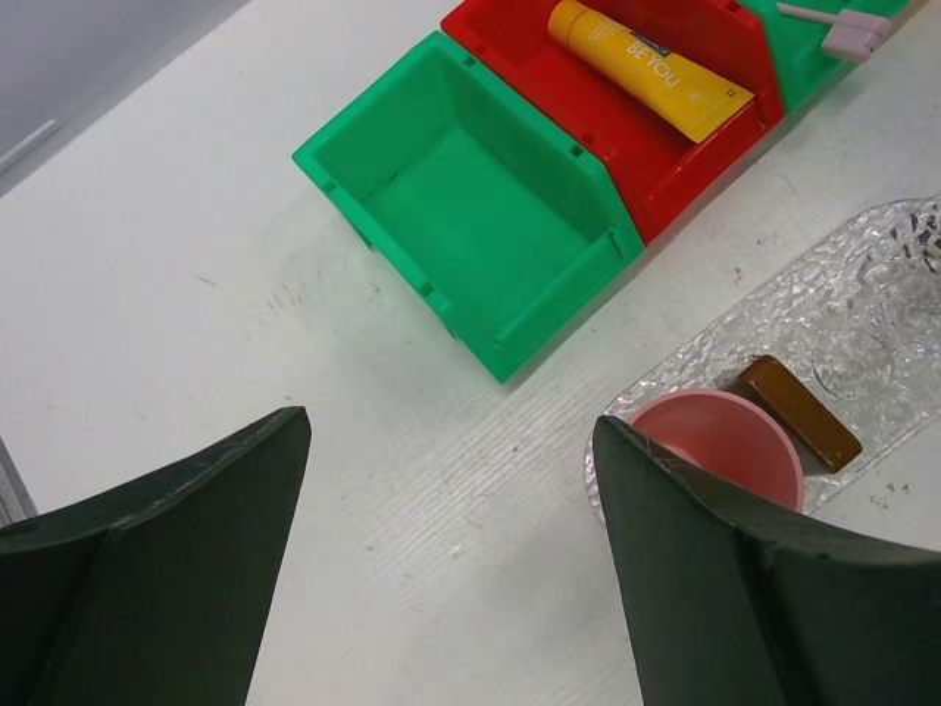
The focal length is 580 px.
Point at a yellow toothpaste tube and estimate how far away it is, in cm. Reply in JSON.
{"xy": [694, 99], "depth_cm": 34.7}
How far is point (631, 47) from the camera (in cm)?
36.4
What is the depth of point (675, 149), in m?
0.385
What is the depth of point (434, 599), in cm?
34.9
